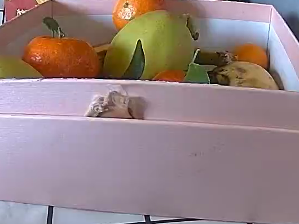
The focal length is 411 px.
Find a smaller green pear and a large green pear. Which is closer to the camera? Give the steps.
Smaller green pear: pixel (0, 68), depth ≈ 19.5 cm
Large green pear: pixel (150, 47), depth ≈ 25.5 cm
Depths: 19.5 < 25.5
Closer: smaller green pear
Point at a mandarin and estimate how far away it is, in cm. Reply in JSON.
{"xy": [137, 6], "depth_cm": 28.9}
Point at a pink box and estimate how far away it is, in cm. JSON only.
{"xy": [120, 158], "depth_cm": 18.2}
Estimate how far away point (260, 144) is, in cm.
17.0
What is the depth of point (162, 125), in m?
0.169
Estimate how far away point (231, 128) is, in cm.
16.7
